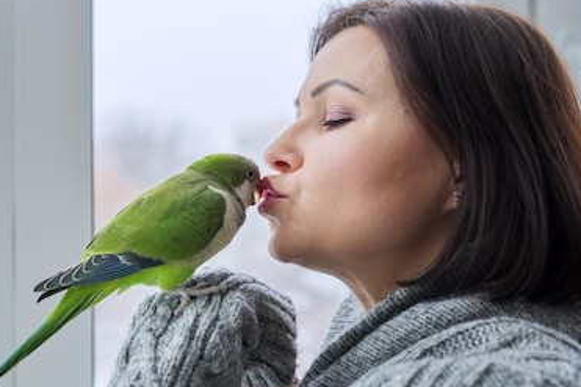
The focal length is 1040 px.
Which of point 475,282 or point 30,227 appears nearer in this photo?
point 475,282

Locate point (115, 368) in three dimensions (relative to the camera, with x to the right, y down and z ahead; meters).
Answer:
(-0.15, 0.15, 0.89)

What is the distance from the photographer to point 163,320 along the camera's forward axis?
0.89 meters

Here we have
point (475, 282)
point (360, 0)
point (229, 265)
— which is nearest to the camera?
point (475, 282)

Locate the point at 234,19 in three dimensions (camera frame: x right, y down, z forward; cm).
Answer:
(-7, -21, 124)

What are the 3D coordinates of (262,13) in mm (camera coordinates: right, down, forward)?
(-34, -218, 1263)

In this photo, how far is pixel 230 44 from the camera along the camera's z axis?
124cm

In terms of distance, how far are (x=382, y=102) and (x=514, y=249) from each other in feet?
0.52

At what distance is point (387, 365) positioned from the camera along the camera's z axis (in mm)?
742

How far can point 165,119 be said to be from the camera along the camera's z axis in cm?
120

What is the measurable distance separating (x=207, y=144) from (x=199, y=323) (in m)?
0.41

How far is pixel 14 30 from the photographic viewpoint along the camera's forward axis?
1.08 metres

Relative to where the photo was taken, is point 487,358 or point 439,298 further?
point 439,298

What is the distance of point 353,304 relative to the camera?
1058 mm

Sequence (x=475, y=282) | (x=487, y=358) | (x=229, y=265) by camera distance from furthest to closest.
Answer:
(x=229, y=265), (x=475, y=282), (x=487, y=358)

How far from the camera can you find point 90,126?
3.71 feet

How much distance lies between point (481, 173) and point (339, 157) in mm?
113

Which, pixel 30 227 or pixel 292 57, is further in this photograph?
pixel 292 57

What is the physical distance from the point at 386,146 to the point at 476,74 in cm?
10

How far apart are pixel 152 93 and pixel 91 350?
30 centimetres

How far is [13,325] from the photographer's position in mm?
1078

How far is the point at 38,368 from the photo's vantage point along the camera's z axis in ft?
3.61

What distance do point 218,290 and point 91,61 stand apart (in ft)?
1.19
